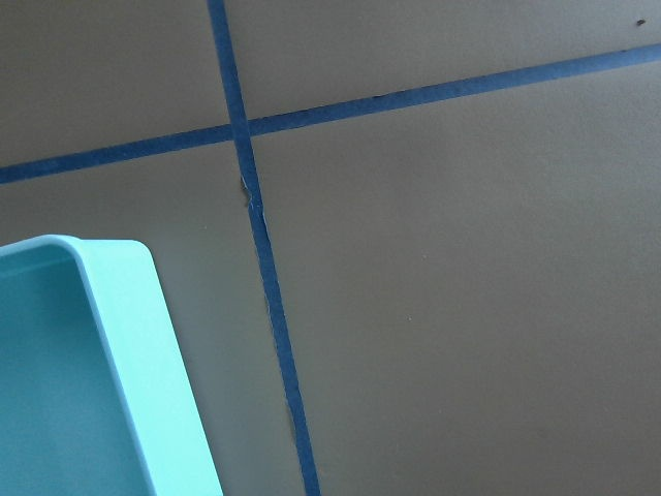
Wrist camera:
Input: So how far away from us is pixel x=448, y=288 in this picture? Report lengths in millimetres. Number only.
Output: 314
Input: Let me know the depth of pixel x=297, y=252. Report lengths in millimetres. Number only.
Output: 309
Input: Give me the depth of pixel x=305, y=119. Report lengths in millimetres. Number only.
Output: 302
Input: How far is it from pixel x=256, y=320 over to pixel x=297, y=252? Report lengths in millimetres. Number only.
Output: 52
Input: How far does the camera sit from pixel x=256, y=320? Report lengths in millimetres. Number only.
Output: 312
